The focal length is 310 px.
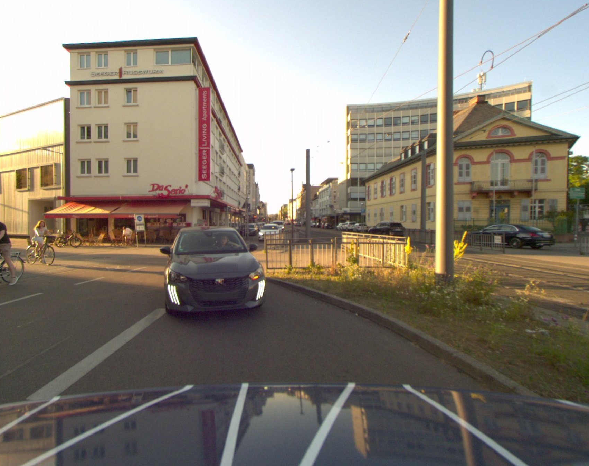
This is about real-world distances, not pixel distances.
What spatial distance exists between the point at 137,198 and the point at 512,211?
109 feet

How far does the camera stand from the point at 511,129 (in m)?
32.6

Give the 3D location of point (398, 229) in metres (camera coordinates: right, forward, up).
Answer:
(8.78, 29.99, 0.35)

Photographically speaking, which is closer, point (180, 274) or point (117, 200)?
point (180, 274)

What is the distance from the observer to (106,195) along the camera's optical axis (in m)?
23.2

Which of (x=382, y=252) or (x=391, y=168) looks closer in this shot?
(x=382, y=252)

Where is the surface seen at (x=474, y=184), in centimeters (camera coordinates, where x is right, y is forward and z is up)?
(1634, 3271, 463)

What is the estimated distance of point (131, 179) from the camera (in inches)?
916

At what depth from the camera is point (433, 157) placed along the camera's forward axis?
3570cm

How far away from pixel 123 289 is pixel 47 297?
1640 millimetres

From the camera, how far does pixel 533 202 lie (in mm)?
37050

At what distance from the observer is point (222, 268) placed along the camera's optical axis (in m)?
5.18

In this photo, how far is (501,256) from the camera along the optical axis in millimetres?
15852

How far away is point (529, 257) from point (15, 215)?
3744cm

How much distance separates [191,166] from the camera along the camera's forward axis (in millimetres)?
23674

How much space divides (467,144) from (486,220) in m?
7.38

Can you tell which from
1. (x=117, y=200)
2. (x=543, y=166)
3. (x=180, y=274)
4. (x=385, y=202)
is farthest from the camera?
(x=385, y=202)

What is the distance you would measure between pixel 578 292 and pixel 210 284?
27.0ft

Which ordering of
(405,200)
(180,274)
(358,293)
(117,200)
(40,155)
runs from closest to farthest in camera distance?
1. (180,274)
2. (358,293)
3. (117,200)
4. (40,155)
5. (405,200)

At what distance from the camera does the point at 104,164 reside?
23.4 m

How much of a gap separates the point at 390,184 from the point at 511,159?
16144mm

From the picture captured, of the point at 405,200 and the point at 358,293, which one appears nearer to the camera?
the point at 358,293

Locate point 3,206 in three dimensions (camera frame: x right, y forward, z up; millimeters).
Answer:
(-28241, 26118, 2499)
